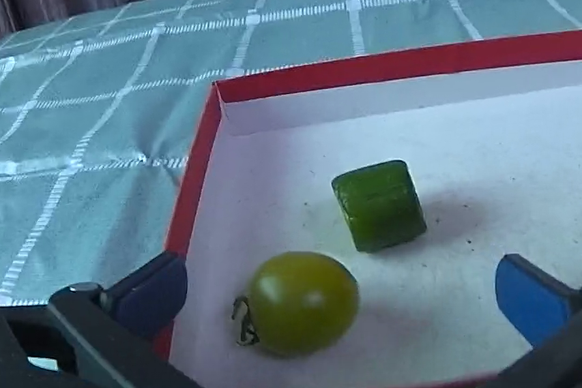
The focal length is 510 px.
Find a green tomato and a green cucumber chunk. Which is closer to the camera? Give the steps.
Green tomato: pixel (301, 305), depth ~ 14.6 cm
Green cucumber chunk: pixel (380, 206), depth ~ 18.2 cm
Depths: 14.6 < 18.2
Closer to the camera: green tomato
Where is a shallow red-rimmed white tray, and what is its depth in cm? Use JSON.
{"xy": [424, 59], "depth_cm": 27.4}
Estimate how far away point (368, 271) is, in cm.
18.9
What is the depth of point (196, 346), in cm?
16.4
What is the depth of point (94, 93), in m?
0.362
